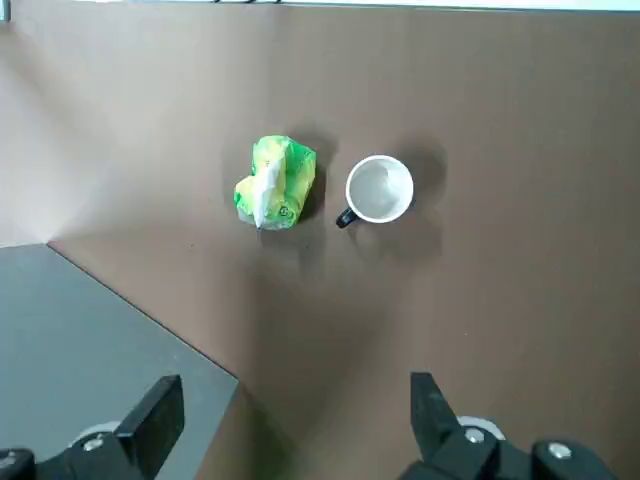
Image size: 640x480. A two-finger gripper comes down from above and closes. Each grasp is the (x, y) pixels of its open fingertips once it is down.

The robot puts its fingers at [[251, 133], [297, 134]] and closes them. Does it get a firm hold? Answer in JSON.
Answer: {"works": false, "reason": "slips"}

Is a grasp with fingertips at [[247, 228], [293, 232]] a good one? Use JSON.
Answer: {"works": false, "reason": "off_balance"}

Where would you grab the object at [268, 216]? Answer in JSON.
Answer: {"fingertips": [[253, 181], [314, 184]]}

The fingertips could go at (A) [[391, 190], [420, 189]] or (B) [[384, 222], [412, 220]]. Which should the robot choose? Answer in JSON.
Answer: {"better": "A", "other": "finger_hits_object"}

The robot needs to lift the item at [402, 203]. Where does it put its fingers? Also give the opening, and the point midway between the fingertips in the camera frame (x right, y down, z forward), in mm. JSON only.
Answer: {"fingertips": [[388, 192], [419, 202]], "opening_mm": 49, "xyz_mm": [123, -66, 575]}

